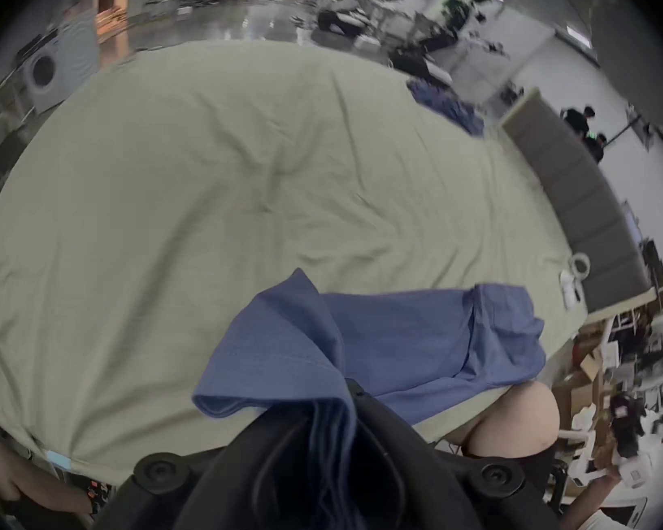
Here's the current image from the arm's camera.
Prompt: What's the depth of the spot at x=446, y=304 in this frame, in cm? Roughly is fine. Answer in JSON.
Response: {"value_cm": 31}

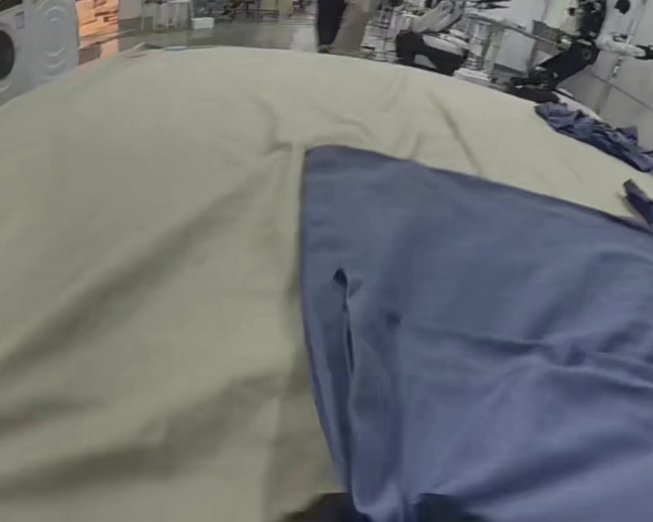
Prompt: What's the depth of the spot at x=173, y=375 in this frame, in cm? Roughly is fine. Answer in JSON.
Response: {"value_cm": 17}

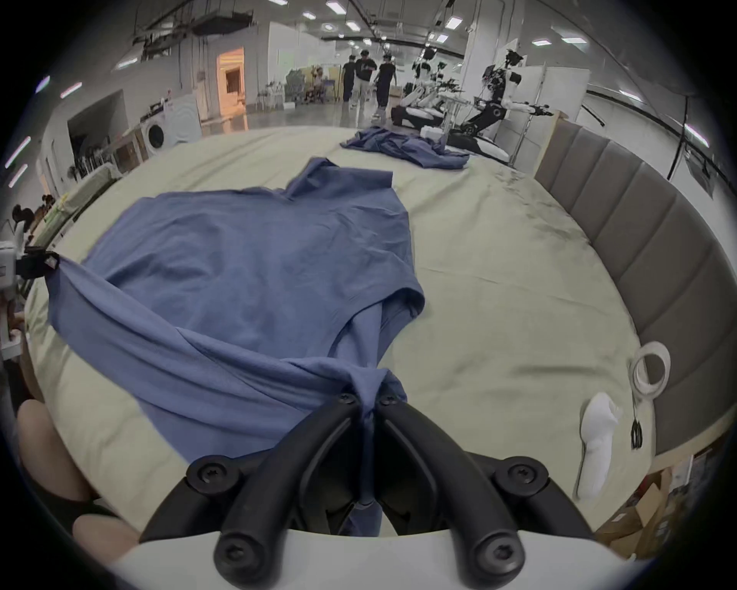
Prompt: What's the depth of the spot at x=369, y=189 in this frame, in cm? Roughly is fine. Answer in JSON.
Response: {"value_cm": 34}

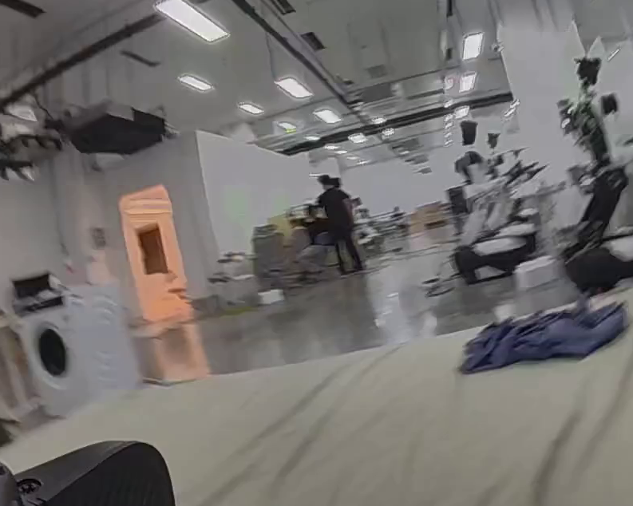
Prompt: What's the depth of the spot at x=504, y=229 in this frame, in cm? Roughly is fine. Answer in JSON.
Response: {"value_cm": 447}

